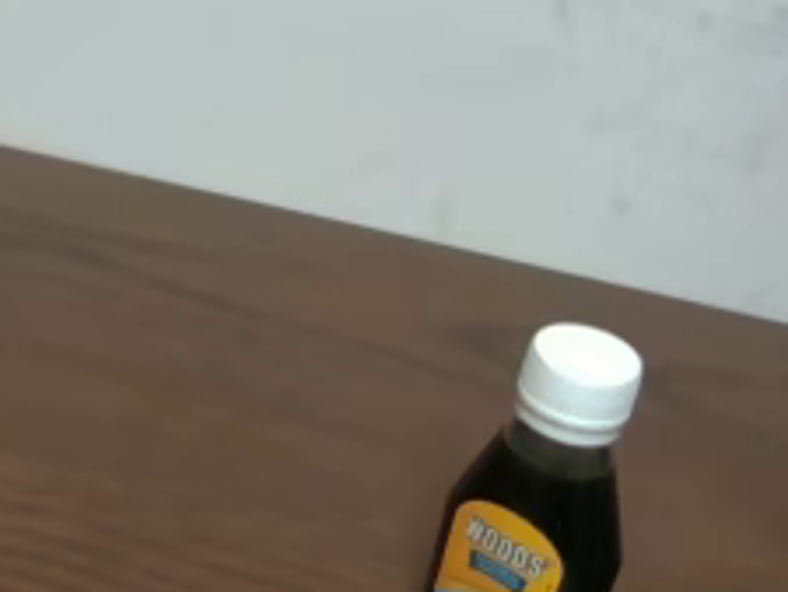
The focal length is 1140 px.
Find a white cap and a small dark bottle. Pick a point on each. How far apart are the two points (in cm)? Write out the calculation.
White cap: pixel (572, 390), depth ≈ 29.0 cm
Small dark bottle: pixel (527, 562), depth ≈ 31.4 cm
Difference in the image plane ≈ 4.8 cm
Depth difference = 31.4 − 29.0 = 2.4 cm
Distance = √(difference in the image plane² + depth difference²) = √(4.8² + 2.4²) = 5.4 cm
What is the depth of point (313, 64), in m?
0.588
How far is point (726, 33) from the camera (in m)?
0.540
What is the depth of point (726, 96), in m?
0.553
